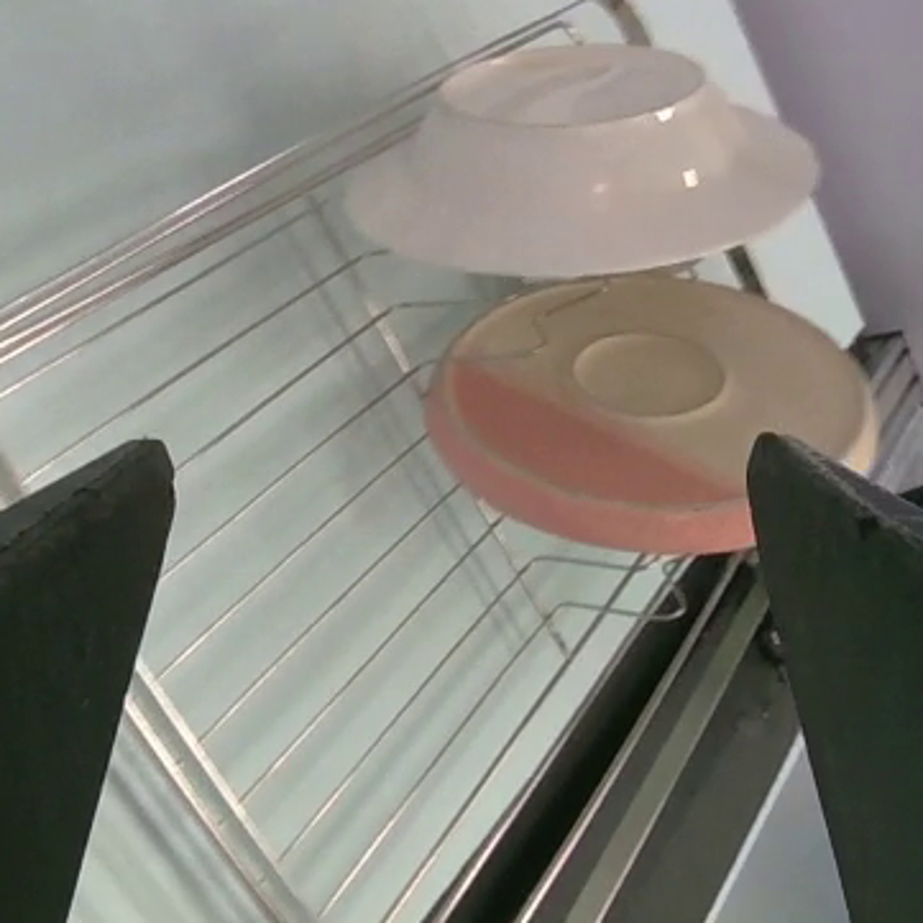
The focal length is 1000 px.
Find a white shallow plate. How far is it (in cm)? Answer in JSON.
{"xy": [553, 159], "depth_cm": 38.5}
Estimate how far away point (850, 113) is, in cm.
89.8
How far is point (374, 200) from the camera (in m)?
0.431
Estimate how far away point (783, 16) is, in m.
0.893
